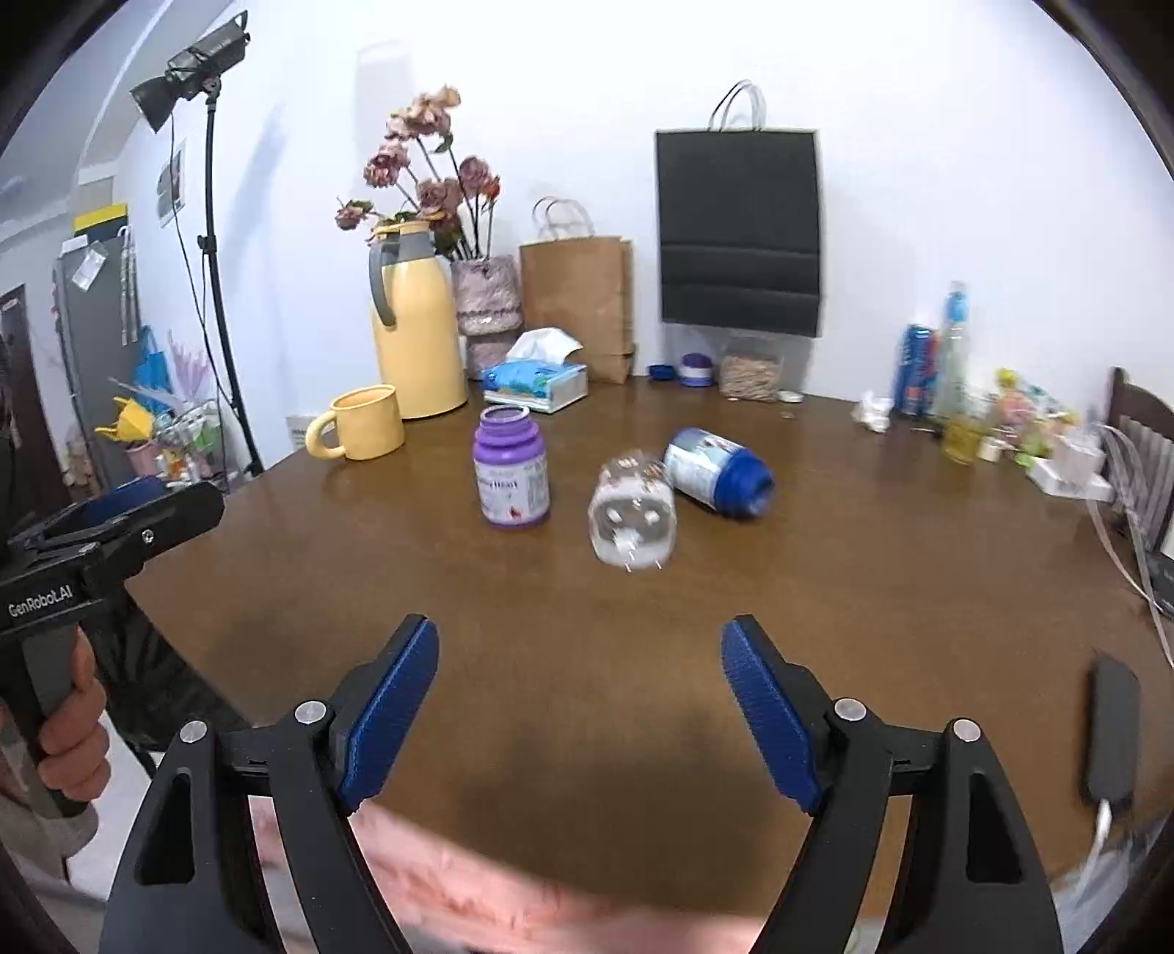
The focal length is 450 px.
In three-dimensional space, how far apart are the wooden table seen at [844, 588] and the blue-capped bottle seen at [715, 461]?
15.4 centimeters

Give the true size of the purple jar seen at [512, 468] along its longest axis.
10.8 centimeters

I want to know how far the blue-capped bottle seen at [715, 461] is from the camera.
37.8 centimeters

